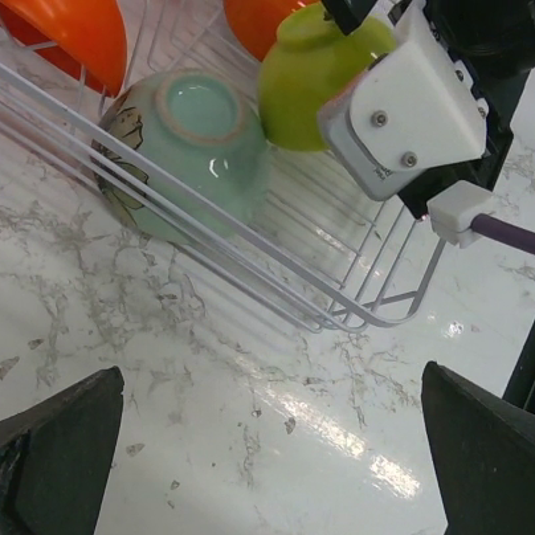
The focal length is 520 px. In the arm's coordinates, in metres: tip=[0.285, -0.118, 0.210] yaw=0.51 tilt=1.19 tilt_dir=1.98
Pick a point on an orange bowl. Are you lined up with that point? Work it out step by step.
Orange bowl: at (85, 27)
Going straight down, the gripper lands at: (193, 432)
Error right in the picture ≈ -0.078 m
Error up in the picture ≈ 0.197 m
Picture right, in the arm's axes = (cos(yaw), sin(yaw)) = (cos(0.51), sin(0.51)) = (0.873, 0.488)
Picture up, in the arm's axes = (-sin(yaw), cos(yaw)) = (-0.488, 0.873)
Move = error right × picture right + error up × picture up = -0.078 × (0.873, 0.488) + 0.197 × (-0.488, 0.873) = (-0.164, 0.134) m
Target = tip + move = (0.285, -0.118) + (-0.164, 0.134) = (0.121, 0.016) m
Distance to move = √((-0.164)² + 0.134²) = 0.212 m
Lined up (within 0.02 m)? 0.212 ≥ 0.02, so no
